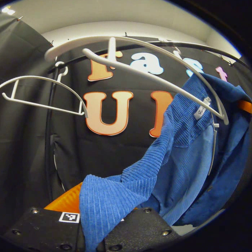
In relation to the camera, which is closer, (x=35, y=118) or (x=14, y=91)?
(x=14, y=91)

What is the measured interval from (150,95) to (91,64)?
1.570 ft

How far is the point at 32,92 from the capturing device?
1.704 feet

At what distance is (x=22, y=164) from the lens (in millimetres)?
407

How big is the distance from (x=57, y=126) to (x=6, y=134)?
0.389m

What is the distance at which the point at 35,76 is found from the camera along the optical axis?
19.4 centimetres

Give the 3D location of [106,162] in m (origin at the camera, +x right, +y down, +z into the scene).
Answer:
(-0.112, 0.266, 0.701)

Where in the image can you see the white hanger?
(150, 74)

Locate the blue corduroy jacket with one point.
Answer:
(179, 154)

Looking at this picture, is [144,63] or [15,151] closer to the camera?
[15,151]

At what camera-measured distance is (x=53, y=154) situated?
67.9 centimetres

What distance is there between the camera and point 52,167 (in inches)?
25.26

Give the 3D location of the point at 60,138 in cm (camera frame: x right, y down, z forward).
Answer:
(-45.5, 9.8, 71.4)

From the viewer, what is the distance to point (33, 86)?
51.9 cm

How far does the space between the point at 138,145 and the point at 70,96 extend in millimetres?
589

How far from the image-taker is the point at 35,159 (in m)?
0.522

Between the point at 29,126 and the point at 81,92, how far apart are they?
42.4 cm

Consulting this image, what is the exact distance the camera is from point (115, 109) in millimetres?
681

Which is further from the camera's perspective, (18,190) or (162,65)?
(162,65)
